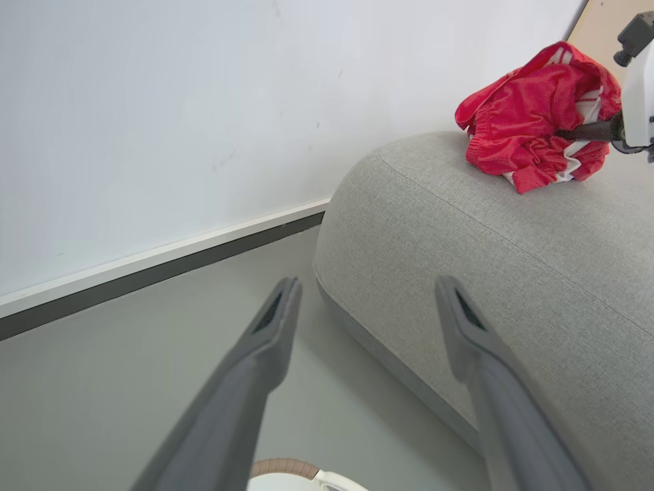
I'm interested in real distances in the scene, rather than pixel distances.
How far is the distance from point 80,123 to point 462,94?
96.9cm

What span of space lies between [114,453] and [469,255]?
47.6cm

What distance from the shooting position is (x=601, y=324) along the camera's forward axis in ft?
0.94

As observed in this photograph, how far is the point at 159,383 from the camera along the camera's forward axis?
47.6cm

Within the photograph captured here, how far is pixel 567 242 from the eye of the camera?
329 mm

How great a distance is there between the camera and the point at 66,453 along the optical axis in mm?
389

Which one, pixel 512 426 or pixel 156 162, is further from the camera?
pixel 156 162

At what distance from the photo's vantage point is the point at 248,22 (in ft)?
1.54

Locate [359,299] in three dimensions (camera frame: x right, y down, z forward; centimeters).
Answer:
(4.7, 7.7, 47.5)

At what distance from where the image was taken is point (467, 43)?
0.85 m

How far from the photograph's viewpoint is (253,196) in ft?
2.19

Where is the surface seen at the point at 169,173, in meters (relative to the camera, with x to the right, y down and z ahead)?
(-0.233, -0.107, 0.524)

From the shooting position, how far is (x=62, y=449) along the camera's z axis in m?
0.39

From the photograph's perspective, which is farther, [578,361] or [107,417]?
[107,417]

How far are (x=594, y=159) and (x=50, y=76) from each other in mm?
622

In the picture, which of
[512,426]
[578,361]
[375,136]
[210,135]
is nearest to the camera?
[512,426]

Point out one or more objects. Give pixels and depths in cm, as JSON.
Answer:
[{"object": "dark baseboard", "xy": [129, 279], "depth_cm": 57.6}, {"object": "light-grey seat", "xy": [537, 286], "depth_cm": 31.6}, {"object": "red clothing", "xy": [526, 126], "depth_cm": 37.4}]

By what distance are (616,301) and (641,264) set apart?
65mm
